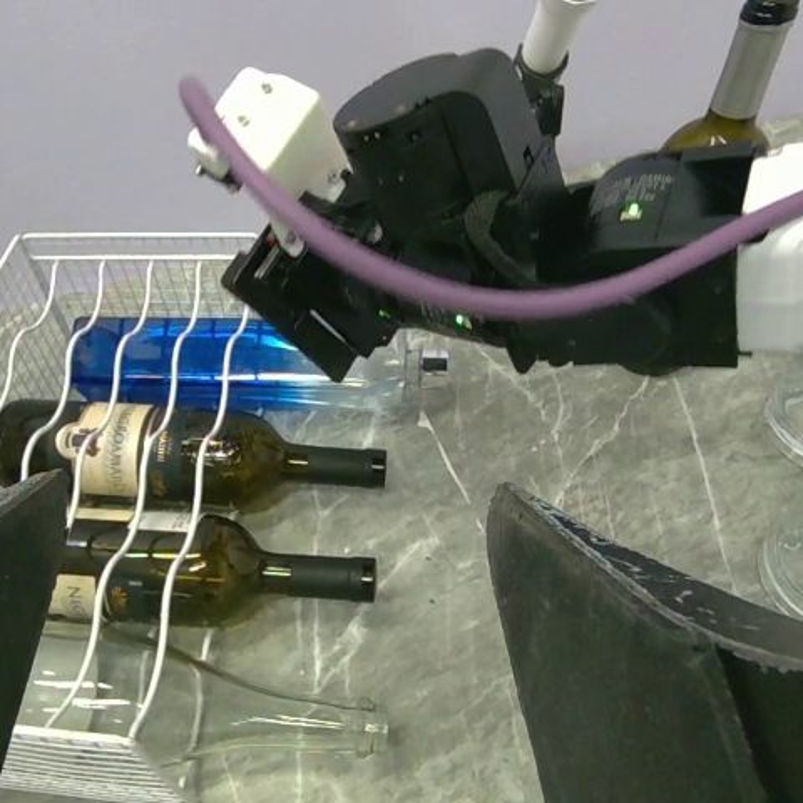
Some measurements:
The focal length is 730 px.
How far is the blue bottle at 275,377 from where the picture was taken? Around 579 mm.
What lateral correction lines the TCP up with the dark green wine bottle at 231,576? 43 mm to the left.
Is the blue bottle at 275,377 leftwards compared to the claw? Yep.
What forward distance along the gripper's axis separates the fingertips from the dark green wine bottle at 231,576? Around 128 mm.
